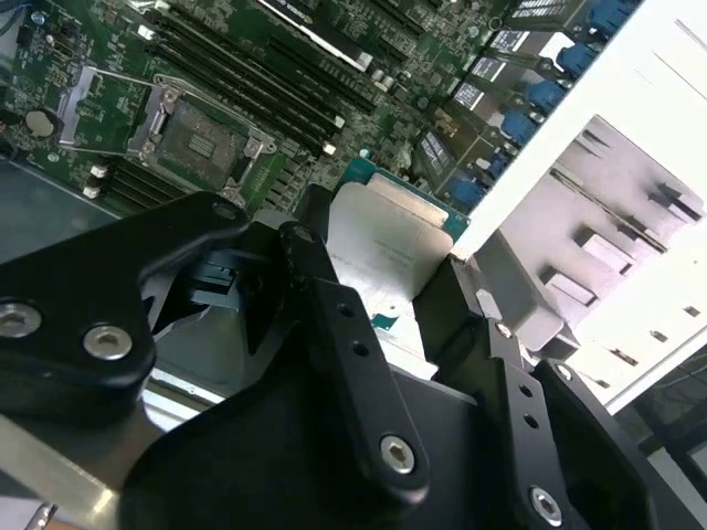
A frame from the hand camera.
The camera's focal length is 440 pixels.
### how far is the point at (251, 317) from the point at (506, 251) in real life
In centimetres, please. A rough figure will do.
28 centimetres.

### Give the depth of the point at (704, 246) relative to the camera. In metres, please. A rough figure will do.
0.41 metres.

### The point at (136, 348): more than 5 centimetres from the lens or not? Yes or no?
Yes.

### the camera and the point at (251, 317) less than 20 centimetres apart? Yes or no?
Yes.

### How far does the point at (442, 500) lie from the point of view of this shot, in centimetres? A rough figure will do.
7 centimetres.

